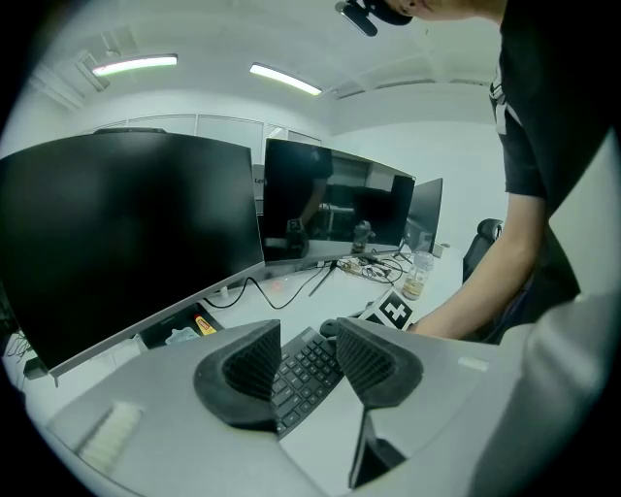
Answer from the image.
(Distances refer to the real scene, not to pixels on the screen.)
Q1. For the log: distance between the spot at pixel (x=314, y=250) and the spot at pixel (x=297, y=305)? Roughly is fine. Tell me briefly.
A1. Just about 0.19 m.

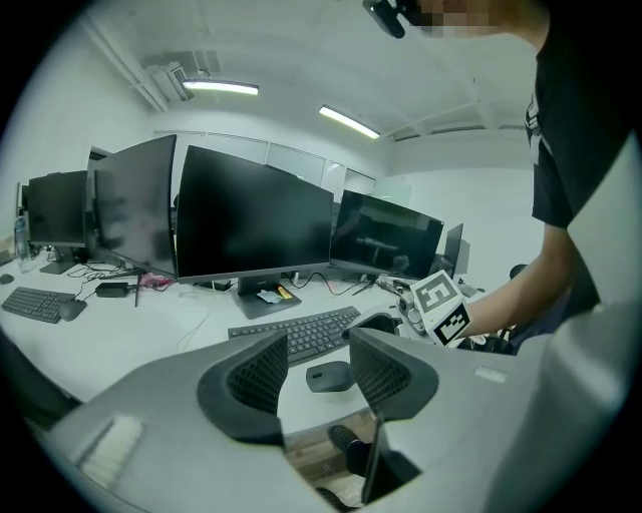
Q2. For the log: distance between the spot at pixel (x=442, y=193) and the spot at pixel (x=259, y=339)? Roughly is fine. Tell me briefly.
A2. Just about 3.38 m.

